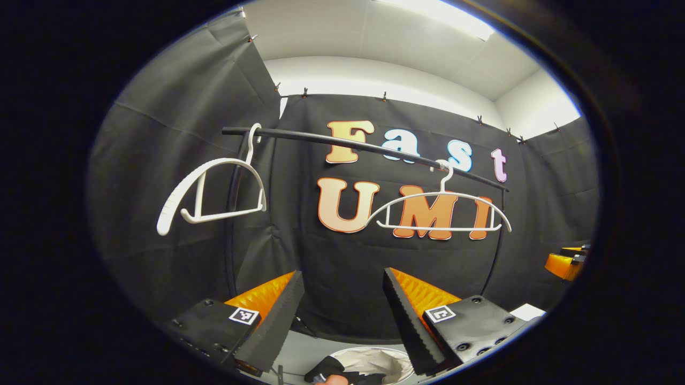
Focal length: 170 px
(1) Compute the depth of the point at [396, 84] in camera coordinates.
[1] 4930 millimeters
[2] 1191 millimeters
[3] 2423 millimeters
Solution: 2
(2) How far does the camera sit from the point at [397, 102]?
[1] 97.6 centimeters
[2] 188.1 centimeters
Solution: 1
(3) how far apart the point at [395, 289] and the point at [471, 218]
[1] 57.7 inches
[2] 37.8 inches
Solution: 2
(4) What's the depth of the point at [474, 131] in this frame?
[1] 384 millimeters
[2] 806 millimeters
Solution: 2
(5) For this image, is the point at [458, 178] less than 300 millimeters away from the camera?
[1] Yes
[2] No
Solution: 2
